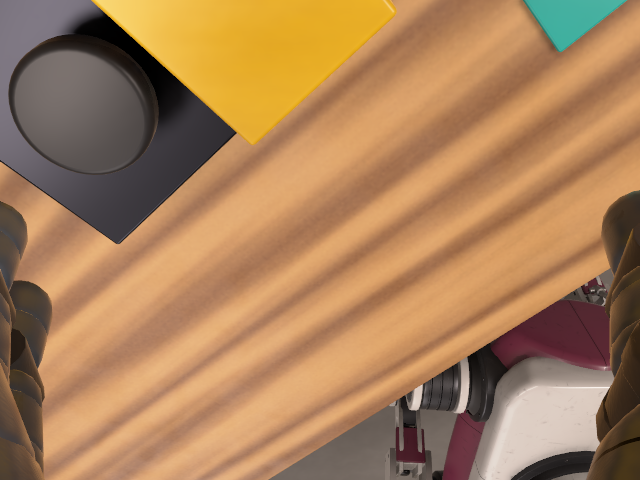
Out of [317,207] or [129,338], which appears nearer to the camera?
[317,207]

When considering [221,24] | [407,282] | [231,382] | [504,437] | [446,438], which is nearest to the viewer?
[221,24]

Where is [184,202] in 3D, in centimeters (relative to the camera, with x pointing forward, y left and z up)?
(38.5, 9.0, 2.5)

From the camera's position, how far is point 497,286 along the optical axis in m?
0.436

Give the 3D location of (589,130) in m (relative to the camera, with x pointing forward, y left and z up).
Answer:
(0.368, -0.170, 0.069)

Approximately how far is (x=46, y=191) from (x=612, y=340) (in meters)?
0.282

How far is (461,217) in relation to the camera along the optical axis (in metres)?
0.401

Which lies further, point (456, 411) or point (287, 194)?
point (456, 411)

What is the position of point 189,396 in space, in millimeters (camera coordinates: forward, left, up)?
(490, 110, -132)

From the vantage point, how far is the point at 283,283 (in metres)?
0.426

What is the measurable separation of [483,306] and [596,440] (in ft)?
1.641

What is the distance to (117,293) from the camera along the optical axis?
425 mm

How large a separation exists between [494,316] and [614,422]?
371mm

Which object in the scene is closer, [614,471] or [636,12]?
[614,471]

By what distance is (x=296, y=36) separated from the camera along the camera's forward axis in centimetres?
19.3

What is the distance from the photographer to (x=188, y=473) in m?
0.549

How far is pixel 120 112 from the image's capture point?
0.245m

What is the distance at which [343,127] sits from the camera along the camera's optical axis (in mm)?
360

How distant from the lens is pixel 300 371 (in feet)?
1.569

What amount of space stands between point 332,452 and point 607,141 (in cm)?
149.5

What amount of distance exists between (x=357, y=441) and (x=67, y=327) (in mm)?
1366

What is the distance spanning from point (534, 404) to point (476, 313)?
15.18 inches

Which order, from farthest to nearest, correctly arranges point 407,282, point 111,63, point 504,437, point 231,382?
point 504,437 > point 231,382 > point 407,282 > point 111,63
